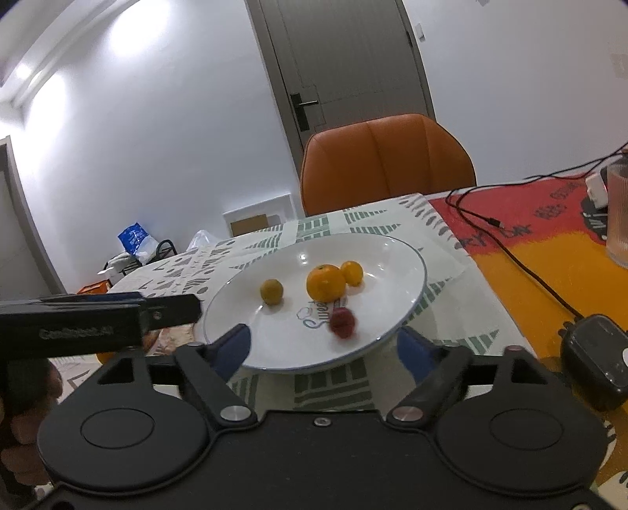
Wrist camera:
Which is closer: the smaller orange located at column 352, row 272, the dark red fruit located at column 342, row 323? It's the dark red fruit.
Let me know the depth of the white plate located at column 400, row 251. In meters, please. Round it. Roughly 0.28 m from the viewpoint.
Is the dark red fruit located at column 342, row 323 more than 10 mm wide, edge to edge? Yes
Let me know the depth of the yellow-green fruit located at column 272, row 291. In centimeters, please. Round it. Depth: 30 cm.
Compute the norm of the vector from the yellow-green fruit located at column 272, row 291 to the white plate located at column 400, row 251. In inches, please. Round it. It comes to 5 in.
